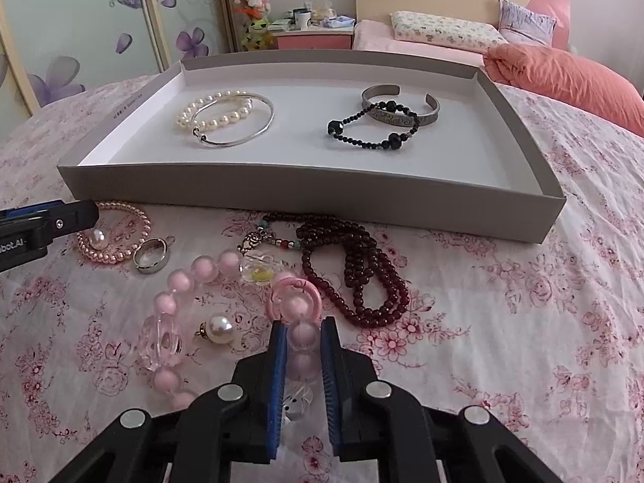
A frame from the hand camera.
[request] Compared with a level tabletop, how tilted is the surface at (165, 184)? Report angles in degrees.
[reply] 87
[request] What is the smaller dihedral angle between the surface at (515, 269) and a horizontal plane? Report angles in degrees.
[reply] 0
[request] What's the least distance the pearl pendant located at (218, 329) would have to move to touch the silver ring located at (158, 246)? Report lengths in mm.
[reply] 46
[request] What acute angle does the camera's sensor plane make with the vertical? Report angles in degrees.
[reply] 49
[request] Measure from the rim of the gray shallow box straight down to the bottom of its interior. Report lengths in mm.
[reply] 33
